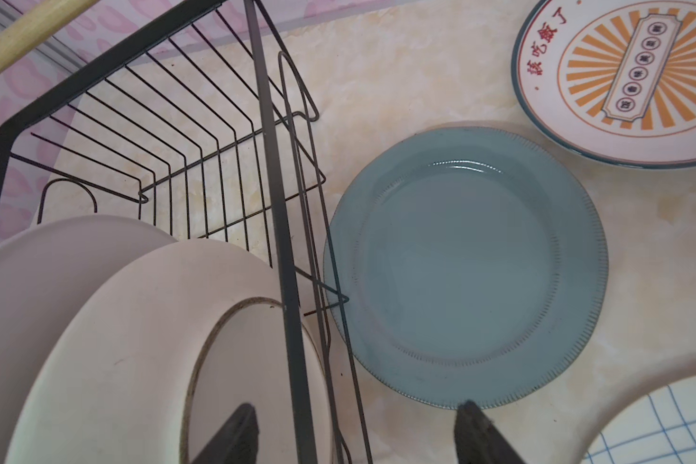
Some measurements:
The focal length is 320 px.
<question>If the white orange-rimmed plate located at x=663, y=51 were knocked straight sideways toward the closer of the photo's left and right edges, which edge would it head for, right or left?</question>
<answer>right</answer>
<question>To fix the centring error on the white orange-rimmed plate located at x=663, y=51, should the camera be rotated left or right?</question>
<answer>right</answer>
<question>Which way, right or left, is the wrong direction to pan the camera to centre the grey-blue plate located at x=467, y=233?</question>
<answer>left</answer>
